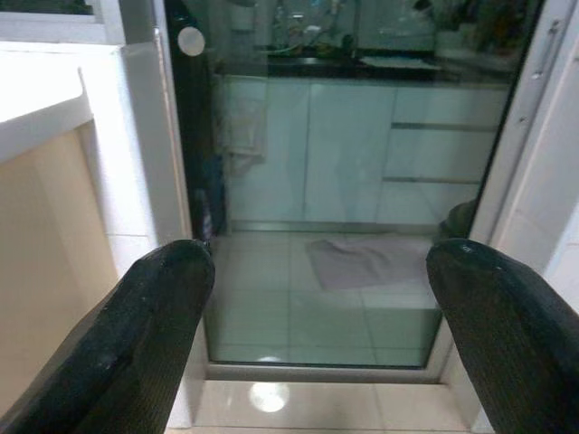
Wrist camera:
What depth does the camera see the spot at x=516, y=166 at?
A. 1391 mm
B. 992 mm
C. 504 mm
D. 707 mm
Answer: D.
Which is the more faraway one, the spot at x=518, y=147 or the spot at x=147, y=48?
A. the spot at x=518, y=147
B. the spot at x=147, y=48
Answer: A.
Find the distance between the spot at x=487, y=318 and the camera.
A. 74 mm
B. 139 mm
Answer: A.
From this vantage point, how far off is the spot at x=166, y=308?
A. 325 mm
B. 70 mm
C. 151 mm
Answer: B.
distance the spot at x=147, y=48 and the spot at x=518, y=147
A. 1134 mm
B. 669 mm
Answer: B.
